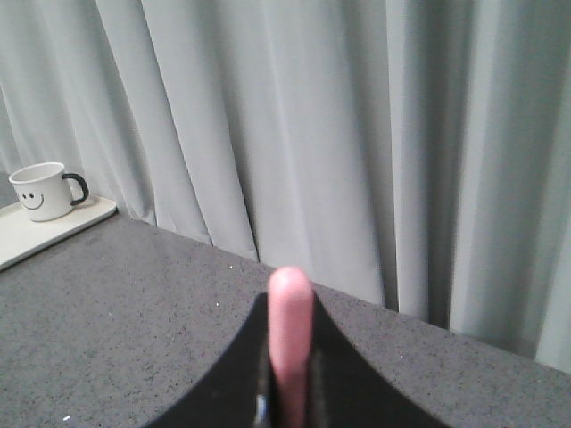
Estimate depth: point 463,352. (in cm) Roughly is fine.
Roughly 46 cm from the viewpoint.
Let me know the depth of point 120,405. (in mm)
Point 120,405 sits about 446 mm away.
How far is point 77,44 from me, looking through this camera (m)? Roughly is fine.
Point 77,44 sits about 0.66 m away.
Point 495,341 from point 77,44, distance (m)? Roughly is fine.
That's roughly 0.69 m.
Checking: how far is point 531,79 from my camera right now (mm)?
I'd estimate 370 mm.
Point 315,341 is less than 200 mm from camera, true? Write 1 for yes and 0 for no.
1
